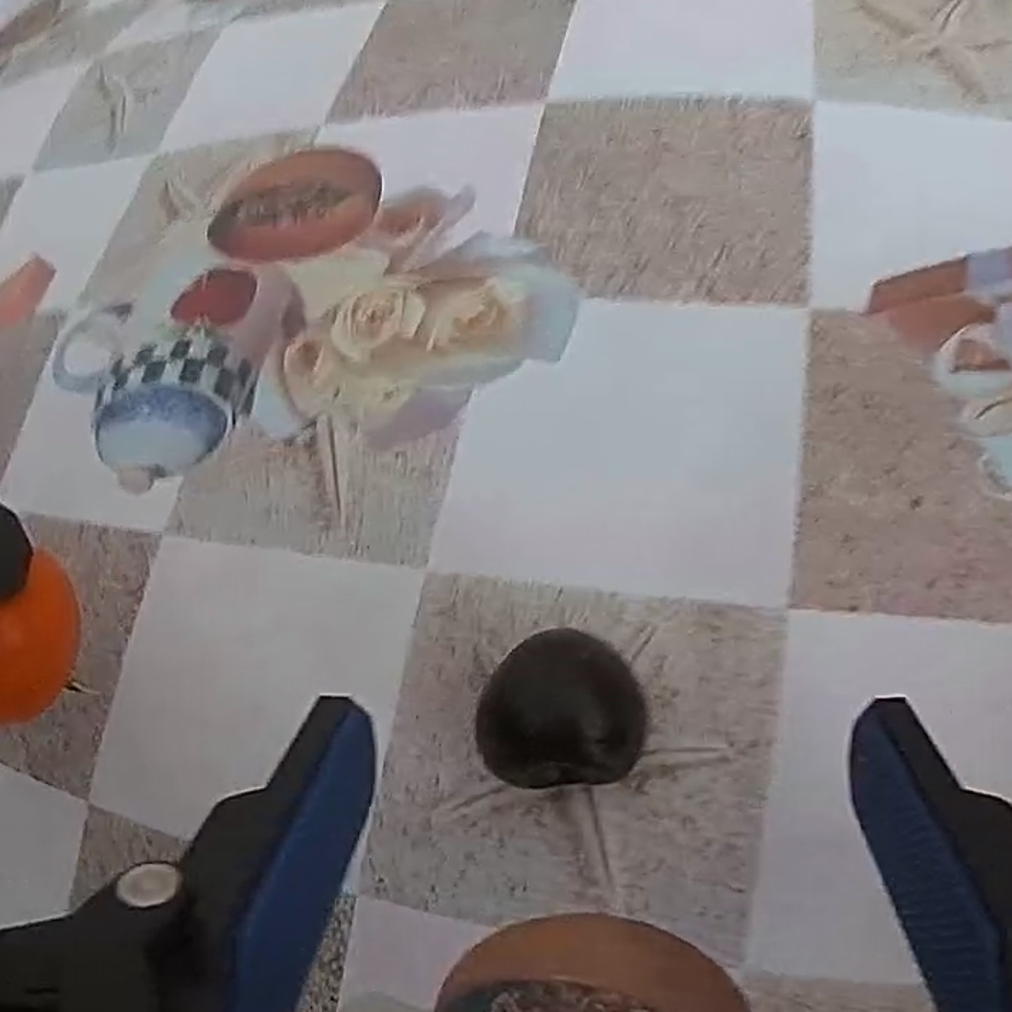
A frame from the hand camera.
### How wide is the dark fruit at (560, 709), for grasping purposes (metres)? Just the number.
0.03

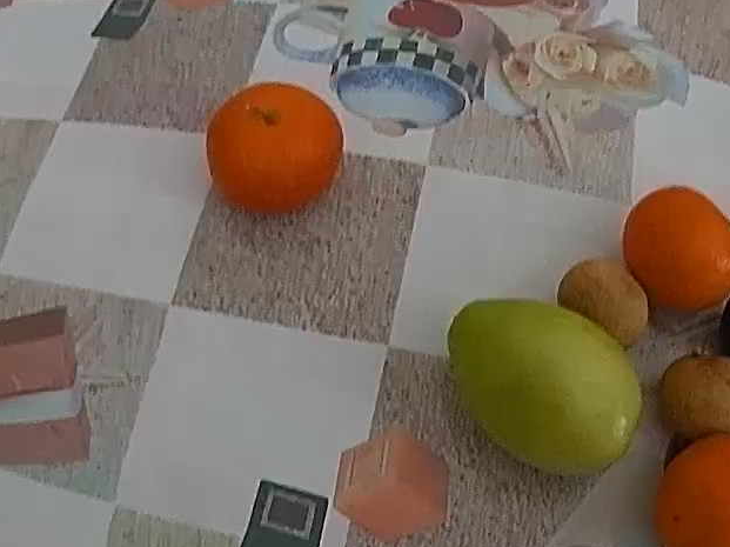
### How wide is the big green fruit at (543, 384), for grasping purposes (metres)? Just the number.
0.05

